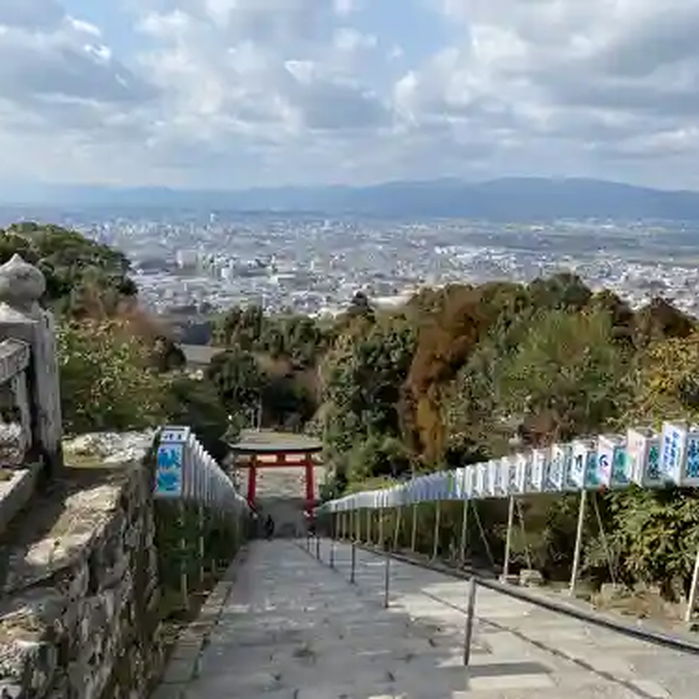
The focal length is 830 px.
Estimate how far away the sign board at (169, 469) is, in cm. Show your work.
Endpoints: (170, 442), (168, 496)
True size ≈ 37.0 cm
Size in the image = sqrt((170 - 168)^2 + (496 - 442)^2) = 54 px
Depth = focal length * true size / size in the image = 830 * 37.0 / 54 = 568.7 cm
